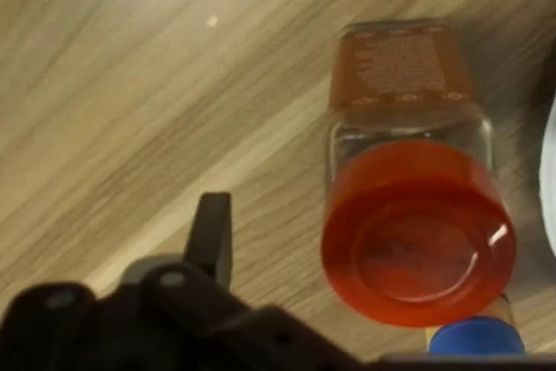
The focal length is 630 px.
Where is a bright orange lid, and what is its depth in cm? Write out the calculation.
Location: (419, 242)
Endpoints: (323, 233), (514, 233)
Size in pixels = 514 − 323 = 191 px
Actual size ≈ 4.1 cm
Distance = focal length × actual size ÷ size in pixels = 630 × 4.1 ÷ 191 = 13.5 cm
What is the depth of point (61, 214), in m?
0.283
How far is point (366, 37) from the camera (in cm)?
21.0
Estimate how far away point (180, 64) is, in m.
0.242
